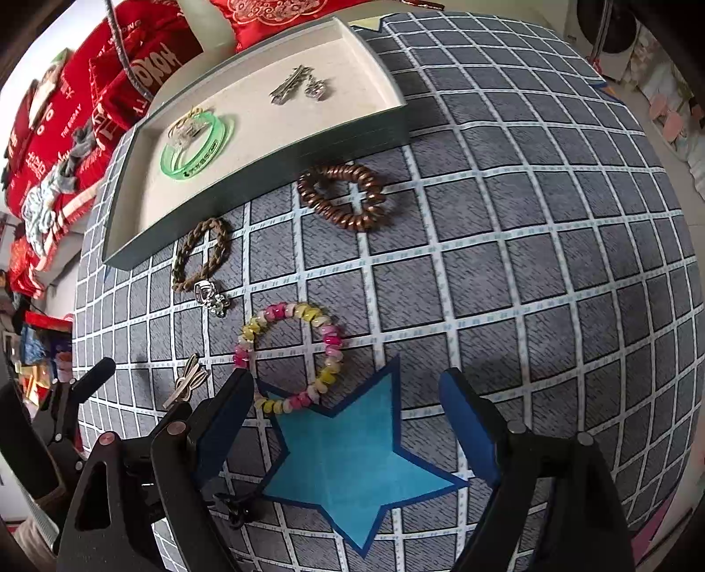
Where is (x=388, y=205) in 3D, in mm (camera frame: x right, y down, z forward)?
(25, -56, 152)

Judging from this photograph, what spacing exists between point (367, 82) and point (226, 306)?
0.211 metres

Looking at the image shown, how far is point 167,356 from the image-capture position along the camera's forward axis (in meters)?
0.180

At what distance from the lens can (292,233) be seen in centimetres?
16.5

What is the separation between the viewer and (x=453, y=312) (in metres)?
0.134

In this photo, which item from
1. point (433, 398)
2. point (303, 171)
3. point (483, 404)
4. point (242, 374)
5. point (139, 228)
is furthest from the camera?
point (139, 228)

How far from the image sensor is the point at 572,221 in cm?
12.0

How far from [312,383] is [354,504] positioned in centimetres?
8.2

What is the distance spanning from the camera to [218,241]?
6.84 inches

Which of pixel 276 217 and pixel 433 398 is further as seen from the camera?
pixel 276 217

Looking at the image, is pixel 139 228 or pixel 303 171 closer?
pixel 303 171

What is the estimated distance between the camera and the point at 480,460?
0.065 metres

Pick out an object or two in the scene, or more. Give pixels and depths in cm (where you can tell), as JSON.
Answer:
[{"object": "grey tray", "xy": [246, 176], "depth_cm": 15.1}, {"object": "green bangle", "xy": [198, 145]}, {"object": "brown coil tie", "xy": [341, 196]}, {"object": "gold hair clip", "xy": [187, 380], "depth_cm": 16.9}, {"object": "pink-yellow bead bracelet", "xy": [288, 356]}, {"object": "braided tan band", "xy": [200, 253]}]

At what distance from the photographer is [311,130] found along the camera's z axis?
0.174 meters

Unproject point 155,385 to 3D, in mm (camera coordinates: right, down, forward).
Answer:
(-161, 73, 182)

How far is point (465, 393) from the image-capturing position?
86 mm

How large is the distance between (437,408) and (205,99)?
0.391 metres

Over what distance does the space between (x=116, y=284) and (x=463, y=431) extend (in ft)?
1.091
